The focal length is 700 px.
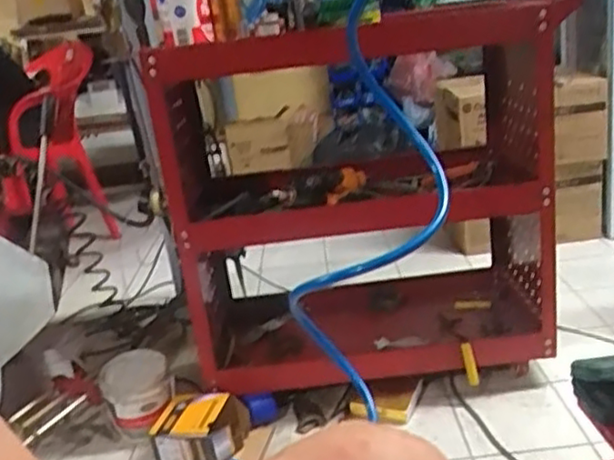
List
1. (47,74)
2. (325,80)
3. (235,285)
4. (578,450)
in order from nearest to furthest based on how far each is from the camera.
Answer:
(578,450)
(235,285)
(47,74)
(325,80)

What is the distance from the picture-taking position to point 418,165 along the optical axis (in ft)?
4.496

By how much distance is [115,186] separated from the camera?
2.650m

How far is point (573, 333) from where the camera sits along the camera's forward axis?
1.427 m

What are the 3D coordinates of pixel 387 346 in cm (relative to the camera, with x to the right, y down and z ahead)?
(15.7, 22.6, 134.0)

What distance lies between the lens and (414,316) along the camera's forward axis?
147.4 centimetres

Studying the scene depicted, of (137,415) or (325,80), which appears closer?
(137,415)

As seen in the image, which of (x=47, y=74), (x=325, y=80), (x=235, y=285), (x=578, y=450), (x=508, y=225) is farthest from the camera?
(x=325, y=80)

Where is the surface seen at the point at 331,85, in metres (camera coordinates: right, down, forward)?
(0.087, -0.508, 2.469)

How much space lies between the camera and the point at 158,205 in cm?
120.2

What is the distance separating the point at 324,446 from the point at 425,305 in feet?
3.772

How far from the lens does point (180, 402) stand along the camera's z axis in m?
1.282

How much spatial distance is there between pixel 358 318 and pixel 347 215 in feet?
1.328

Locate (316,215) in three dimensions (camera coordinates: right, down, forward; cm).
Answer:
(1.6, -2.6, 119.3)

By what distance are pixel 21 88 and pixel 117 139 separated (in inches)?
26.57

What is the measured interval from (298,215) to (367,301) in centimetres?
39.2

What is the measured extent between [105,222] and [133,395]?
111.3 centimetres

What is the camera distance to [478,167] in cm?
131.8

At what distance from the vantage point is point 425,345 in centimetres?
125.3

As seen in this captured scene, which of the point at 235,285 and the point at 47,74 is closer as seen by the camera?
the point at 235,285

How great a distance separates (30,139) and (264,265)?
750 mm

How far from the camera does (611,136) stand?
1574mm

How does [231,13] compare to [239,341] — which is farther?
[239,341]
